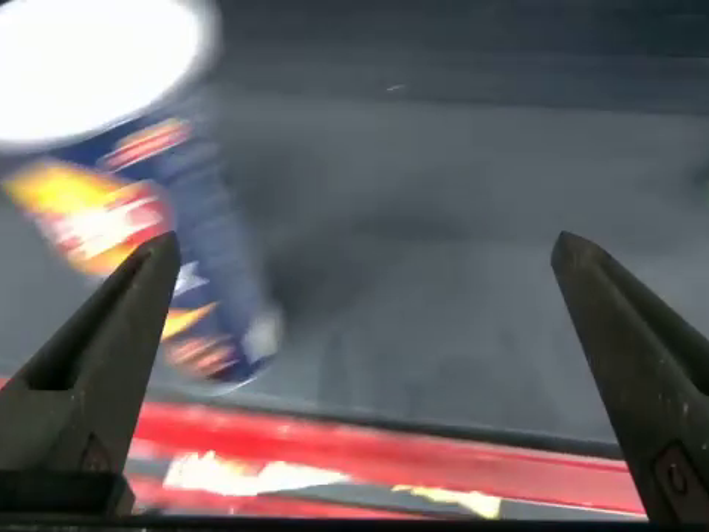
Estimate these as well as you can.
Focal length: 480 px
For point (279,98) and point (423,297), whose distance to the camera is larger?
point (279,98)
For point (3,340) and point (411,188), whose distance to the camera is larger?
point (411,188)
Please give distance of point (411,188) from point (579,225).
129 mm
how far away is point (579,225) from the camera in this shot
375 mm
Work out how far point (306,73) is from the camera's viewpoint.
423 mm
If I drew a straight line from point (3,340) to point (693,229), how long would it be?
490 mm
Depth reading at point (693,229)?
376 mm
